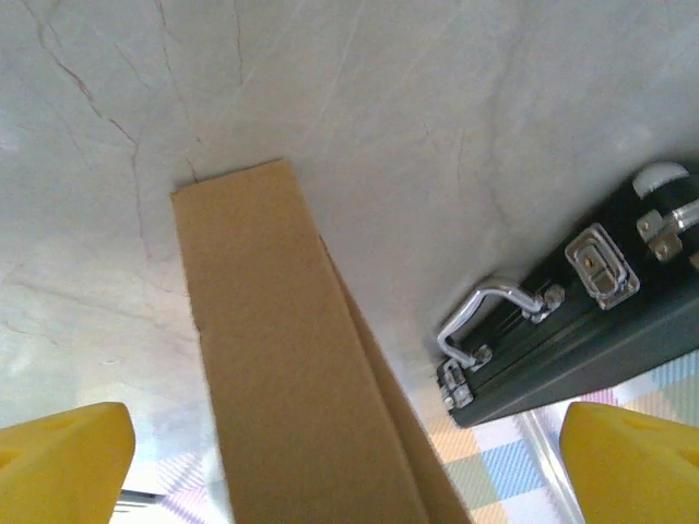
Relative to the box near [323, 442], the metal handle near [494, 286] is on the right in the image.
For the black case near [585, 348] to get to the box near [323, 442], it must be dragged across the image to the left.
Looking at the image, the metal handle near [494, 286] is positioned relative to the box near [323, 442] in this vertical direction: up.
